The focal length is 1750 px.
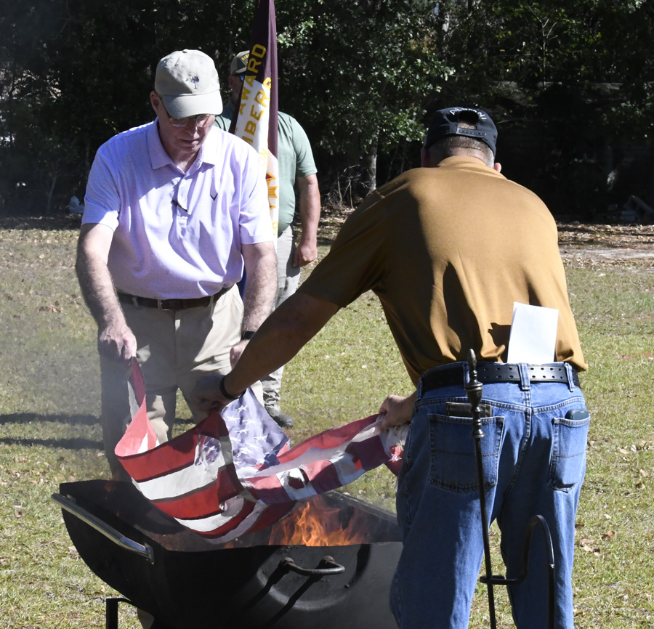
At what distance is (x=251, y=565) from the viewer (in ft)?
16.9

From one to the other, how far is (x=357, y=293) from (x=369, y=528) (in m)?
1.54

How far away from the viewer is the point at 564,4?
46875mm

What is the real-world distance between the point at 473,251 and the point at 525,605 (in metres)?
1.11

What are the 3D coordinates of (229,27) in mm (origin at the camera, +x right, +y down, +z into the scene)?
(-2071, -6135, 37437)

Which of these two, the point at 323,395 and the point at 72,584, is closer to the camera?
the point at 72,584

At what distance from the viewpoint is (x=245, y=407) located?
22.2 ft

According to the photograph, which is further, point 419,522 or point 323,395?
point 323,395

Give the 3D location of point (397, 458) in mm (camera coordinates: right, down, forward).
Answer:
(233, 475, 5777)

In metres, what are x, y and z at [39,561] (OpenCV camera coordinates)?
(-1.47, 1.26, 8.96)

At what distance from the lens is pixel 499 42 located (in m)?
51.8

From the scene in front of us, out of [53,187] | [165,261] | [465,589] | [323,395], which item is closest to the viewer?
[465,589]

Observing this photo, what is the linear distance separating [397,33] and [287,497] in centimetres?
3342

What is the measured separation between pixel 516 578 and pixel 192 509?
1217 millimetres

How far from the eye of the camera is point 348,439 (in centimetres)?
600

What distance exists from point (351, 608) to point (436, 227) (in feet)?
4.71

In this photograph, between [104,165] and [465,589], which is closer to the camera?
[465,589]

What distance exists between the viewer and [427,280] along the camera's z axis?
15.5 ft

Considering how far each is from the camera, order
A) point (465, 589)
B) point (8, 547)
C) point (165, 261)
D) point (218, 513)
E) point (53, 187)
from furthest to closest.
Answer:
point (53, 187), point (8, 547), point (165, 261), point (218, 513), point (465, 589)

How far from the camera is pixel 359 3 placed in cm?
3794

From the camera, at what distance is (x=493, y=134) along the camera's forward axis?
5375 mm

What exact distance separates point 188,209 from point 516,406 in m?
3.24

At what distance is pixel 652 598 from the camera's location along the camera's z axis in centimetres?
857
